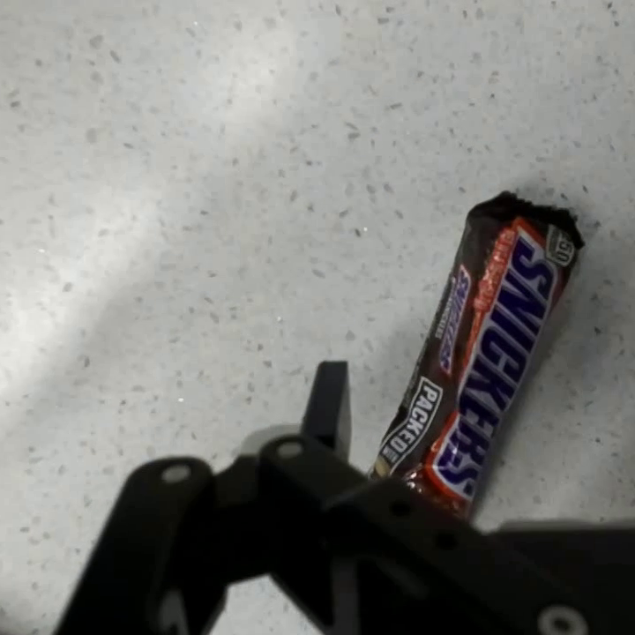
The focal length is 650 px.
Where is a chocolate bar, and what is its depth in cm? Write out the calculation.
Location: (519, 245)
Opposite edges: (431, 328), (527, 369)
Apparent size = sqrt((527 - 431)^2 + (369 - 328)^2) = 104 px
True size ≈ 3.0 cm
Depth = focal length * true size / apparent size = 650 * 3.0 / 104 = 18.8 cm
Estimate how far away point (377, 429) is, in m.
0.212
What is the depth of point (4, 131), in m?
0.191
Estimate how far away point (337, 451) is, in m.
0.128
